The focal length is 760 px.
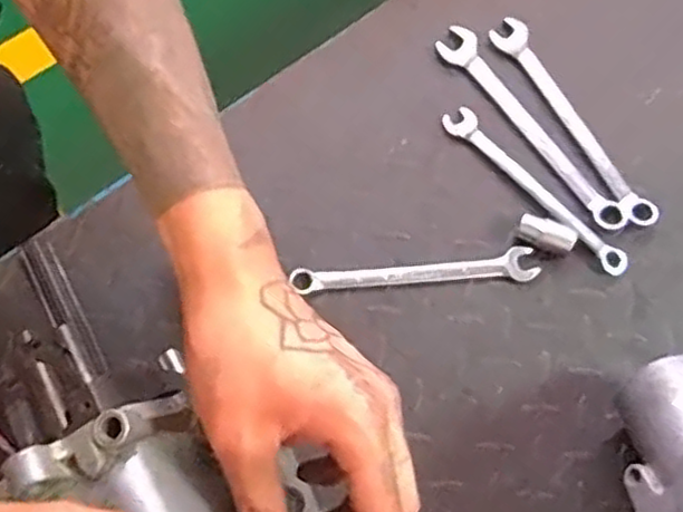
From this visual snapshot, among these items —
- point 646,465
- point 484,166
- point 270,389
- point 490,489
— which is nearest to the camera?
point 270,389

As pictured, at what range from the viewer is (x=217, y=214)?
31.2 centimetres

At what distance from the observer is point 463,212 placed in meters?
0.560

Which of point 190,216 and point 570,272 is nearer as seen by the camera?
point 190,216

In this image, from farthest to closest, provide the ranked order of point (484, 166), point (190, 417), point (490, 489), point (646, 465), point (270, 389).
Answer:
point (484, 166) > point (490, 489) > point (646, 465) > point (190, 417) > point (270, 389)

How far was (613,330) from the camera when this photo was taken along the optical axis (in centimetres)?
54.2

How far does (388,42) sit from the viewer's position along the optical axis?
0.596m

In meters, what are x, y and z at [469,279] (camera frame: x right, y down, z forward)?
(0.090, 0.017, 0.544)

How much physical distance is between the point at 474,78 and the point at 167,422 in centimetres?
37.8

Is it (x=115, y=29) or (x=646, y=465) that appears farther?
(x=646, y=465)

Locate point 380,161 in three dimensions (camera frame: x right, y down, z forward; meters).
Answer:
(0.028, -0.070, 0.567)

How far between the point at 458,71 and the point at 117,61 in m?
0.343

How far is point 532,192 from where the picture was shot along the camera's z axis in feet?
1.855

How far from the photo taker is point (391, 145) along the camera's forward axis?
57.4 cm

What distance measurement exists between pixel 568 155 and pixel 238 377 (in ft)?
1.205

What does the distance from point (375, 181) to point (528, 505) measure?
24.5 cm

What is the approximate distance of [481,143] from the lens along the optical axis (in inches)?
22.73

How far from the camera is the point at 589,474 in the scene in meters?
0.507

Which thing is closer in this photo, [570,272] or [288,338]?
[288,338]

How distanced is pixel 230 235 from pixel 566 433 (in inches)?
12.23

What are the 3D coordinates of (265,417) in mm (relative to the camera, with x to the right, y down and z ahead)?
(-31, 65, 304)

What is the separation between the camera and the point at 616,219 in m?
0.559

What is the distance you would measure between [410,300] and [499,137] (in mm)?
147
